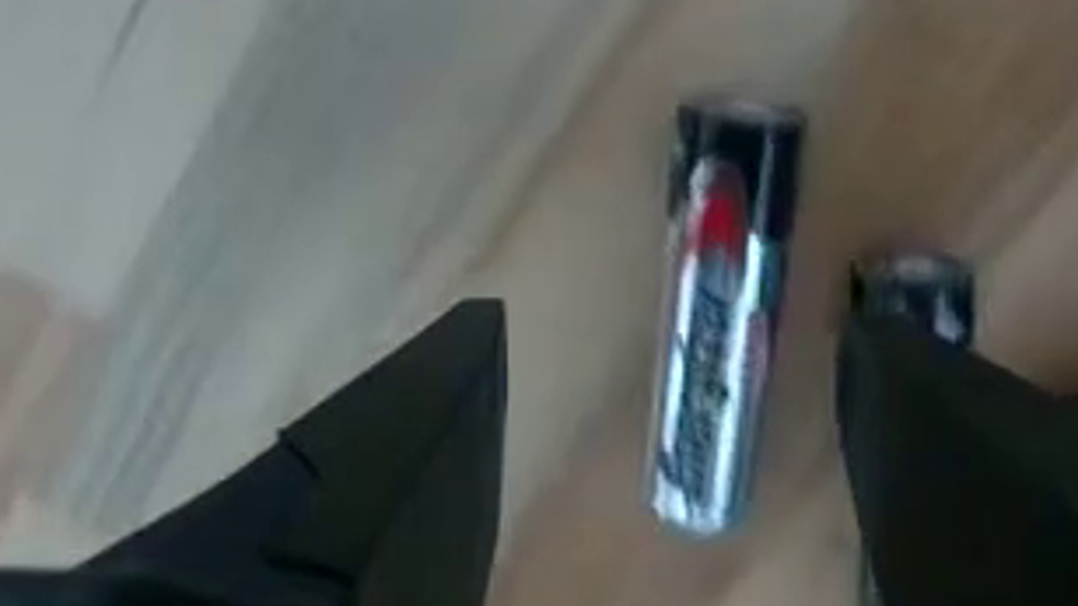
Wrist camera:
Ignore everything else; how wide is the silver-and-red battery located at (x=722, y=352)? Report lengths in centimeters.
I'd estimate 1.2 centimeters.

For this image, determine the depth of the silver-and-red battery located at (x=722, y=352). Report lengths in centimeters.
About 13.0 centimeters from the camera.

